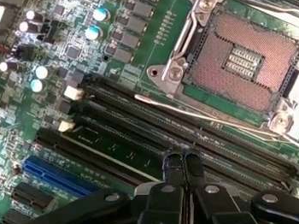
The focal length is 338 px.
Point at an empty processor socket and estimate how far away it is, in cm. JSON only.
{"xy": [243, 62], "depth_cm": 20.6}
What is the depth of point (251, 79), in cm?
20.4
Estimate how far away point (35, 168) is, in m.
0.213
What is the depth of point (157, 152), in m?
0.212
